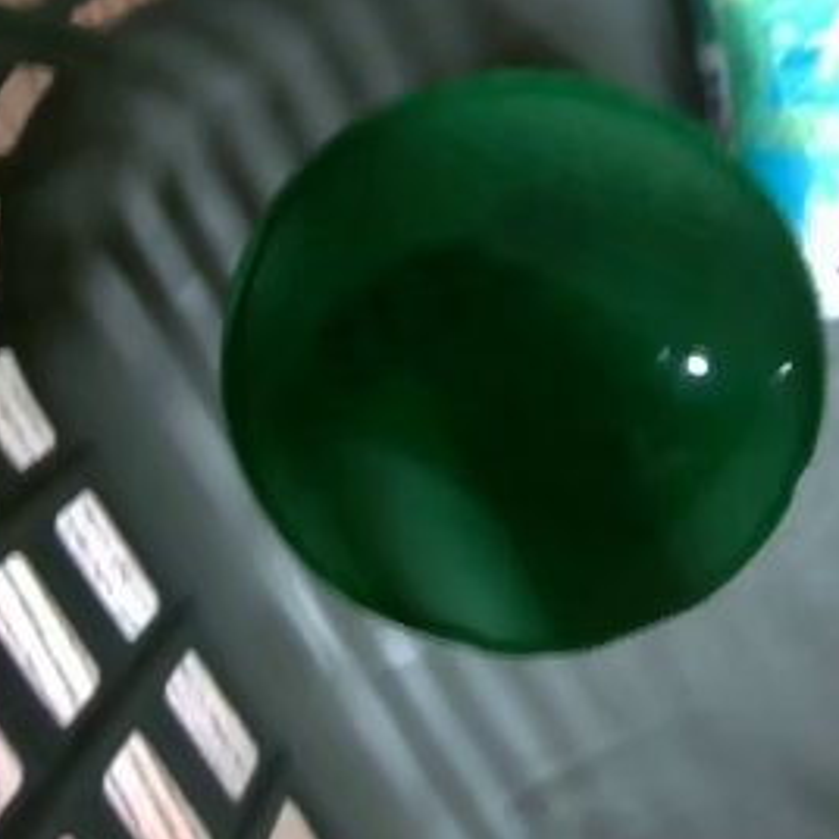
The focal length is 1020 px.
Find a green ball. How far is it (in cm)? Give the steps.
Location: (521, 358)
Endpoints: (258, 496), (787, 231)
Size in the image = sqrt((787 - 258)**2 + (496 - 231)**2) = 592 px
True size ~ 6.4 cm
Distance from the camera = focal length * true size / size in the image = 1020 * 6.4 / 592 = 11.0 cm
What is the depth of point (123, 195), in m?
0.19
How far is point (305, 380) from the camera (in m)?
0.11
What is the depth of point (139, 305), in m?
0.19
